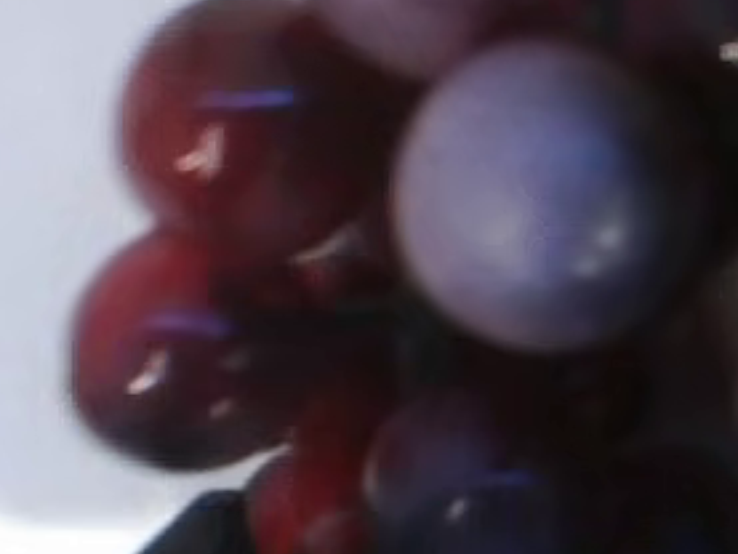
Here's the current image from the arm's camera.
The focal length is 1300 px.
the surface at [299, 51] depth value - 0.088 m
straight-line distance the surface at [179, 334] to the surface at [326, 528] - 0.023 m
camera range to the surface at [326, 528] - 0.108 m
